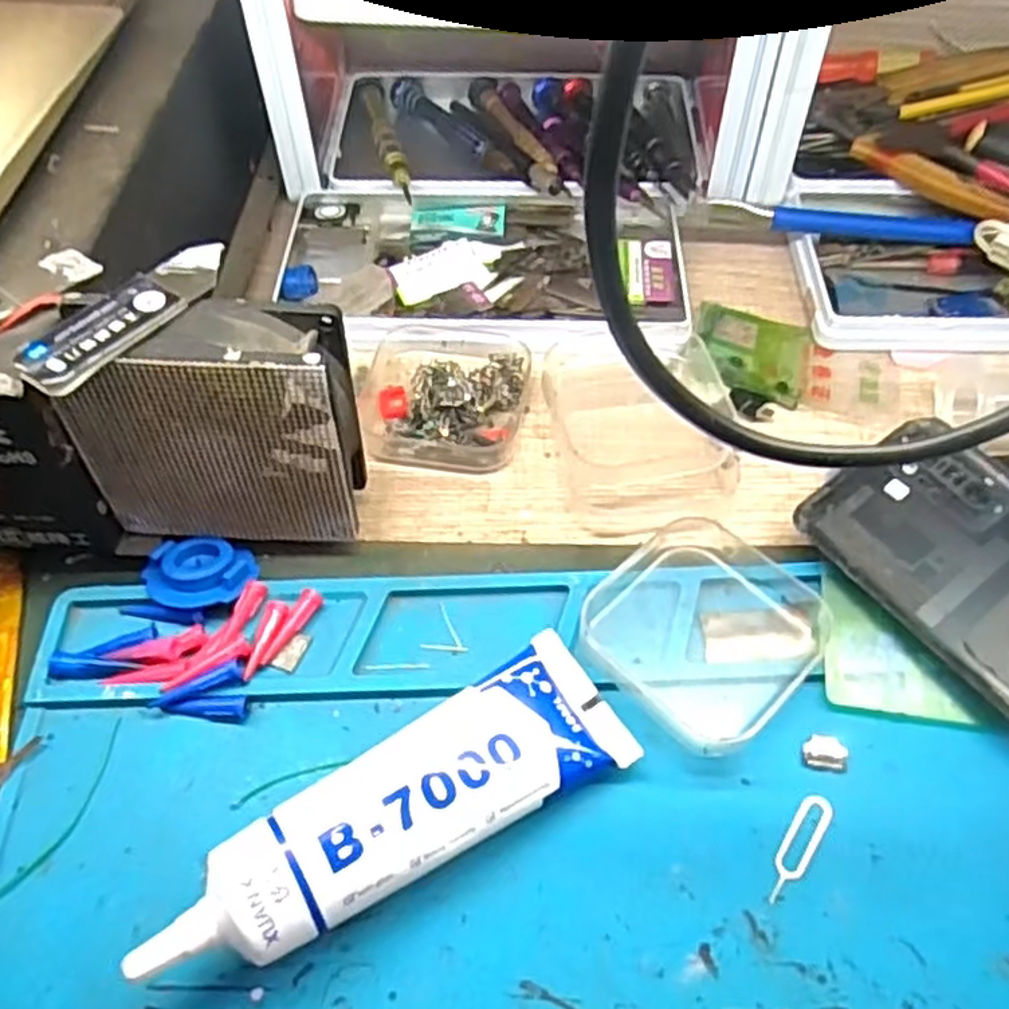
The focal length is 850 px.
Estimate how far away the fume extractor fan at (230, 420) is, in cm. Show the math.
Edges: (53, 406), (357, 408)
Physical size: about 9.5 cm
Size in the image = sqrt((357 - 53)^2 + (408 - 406)^2) = 304 px
Distance from the camera = focal length * physical size / size in the image = 850 * 9.5 / 304 = 26.6 cm
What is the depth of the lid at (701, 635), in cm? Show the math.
Edges: (624, 560), (789, 699)
Physical size: about 6.7 cm
Size in the image = sqrt((789 - 624)^2 + (699 - 560)^2) = 216 px
Distance from the camera = focal length * physical size / size in the image = 850 * 6.7 / 216 = 26.4 cm
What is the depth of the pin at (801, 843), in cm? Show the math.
Edges: (824, 797), (770, 904)
Physical size: about 3.3 cm
Size in the image = sqrt((824 - 770)^2 + (904 - 797)^2) = 120 px
Distance from the camera = focal length * physical size / size in the image = 850 * 3.3 / 120 = 23.4 cm
